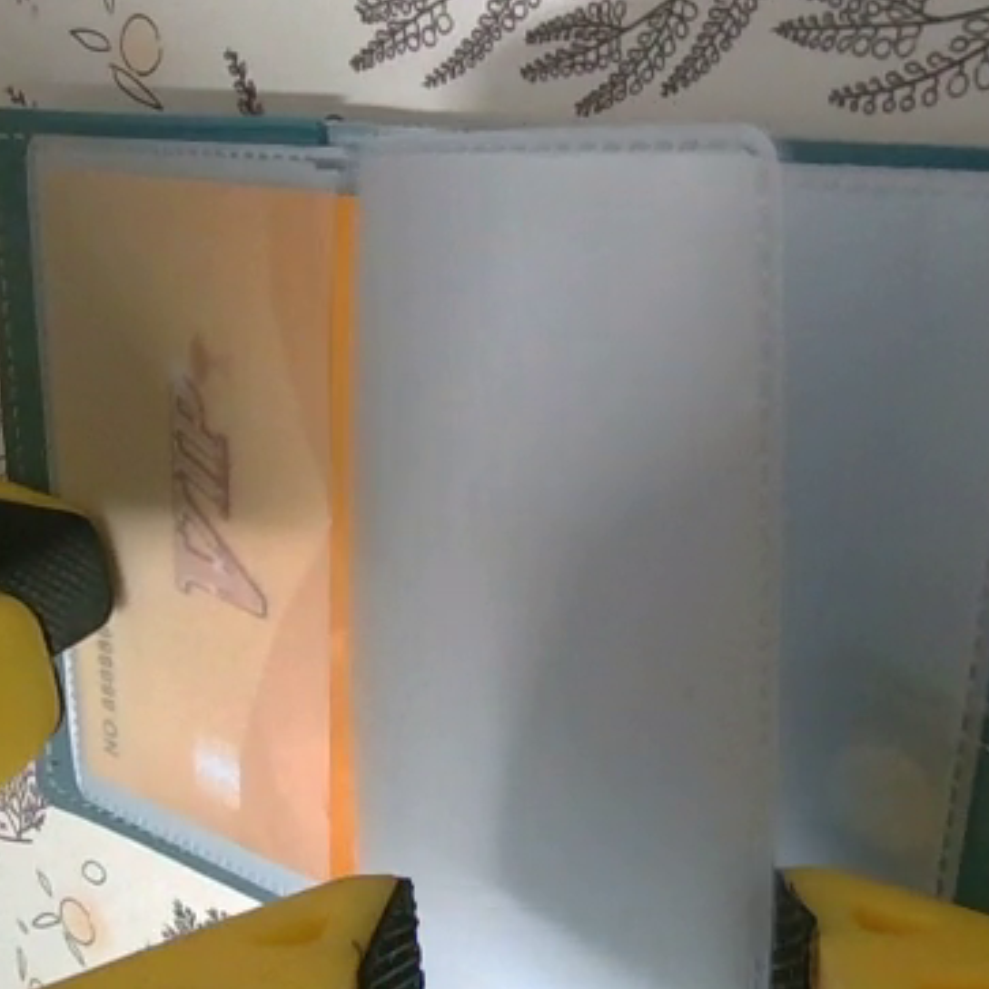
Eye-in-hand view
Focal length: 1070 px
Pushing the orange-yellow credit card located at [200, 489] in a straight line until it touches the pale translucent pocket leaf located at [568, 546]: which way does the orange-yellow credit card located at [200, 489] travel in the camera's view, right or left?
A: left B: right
B: right
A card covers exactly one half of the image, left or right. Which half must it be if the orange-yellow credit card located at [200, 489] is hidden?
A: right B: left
B: left
